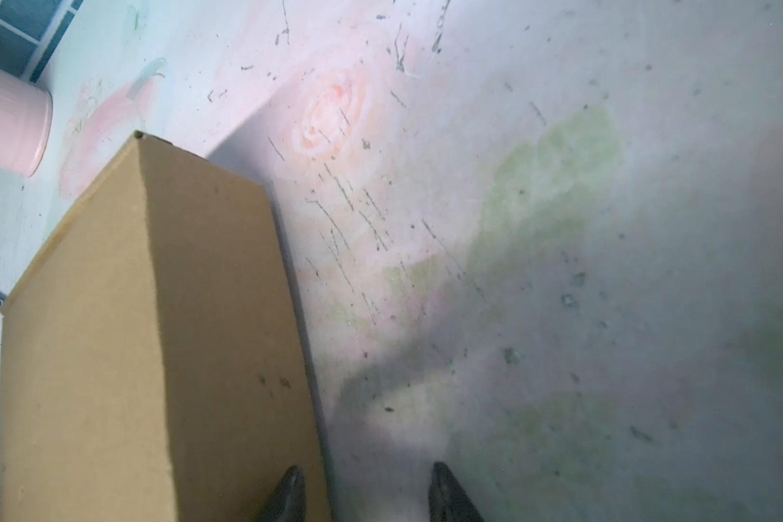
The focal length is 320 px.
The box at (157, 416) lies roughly 6 centimetres from the fingertips.
